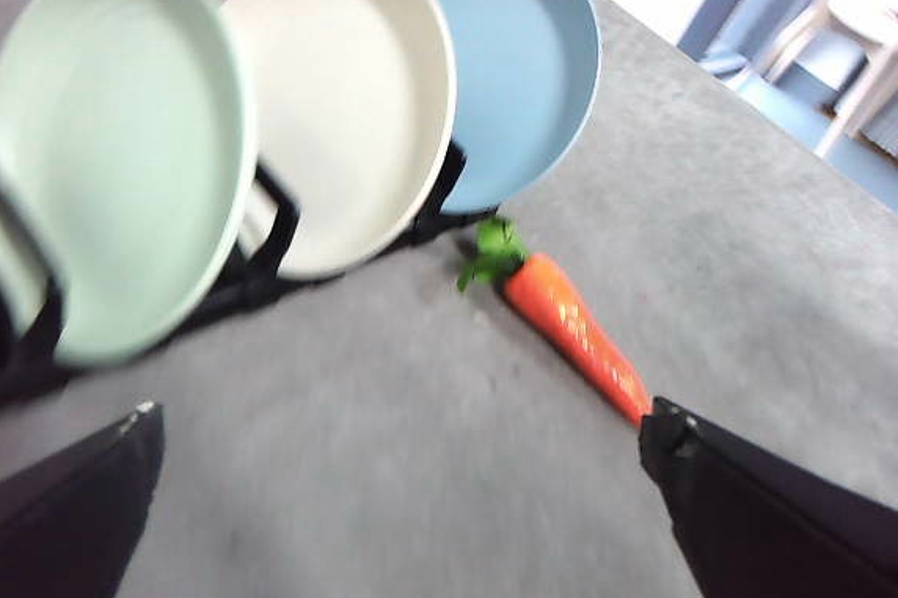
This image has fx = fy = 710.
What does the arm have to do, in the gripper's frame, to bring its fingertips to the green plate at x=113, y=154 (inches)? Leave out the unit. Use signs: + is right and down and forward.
-6.2, +0.0, +10.5

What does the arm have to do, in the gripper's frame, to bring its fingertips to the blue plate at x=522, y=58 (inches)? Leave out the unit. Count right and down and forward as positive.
+3.3, -1.6, +17.2

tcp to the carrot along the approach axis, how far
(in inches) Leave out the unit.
13.0

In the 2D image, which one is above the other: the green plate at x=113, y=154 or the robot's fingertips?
the green plate at x=113, y=154

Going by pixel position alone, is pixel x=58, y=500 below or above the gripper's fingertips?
below

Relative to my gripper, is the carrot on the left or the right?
right

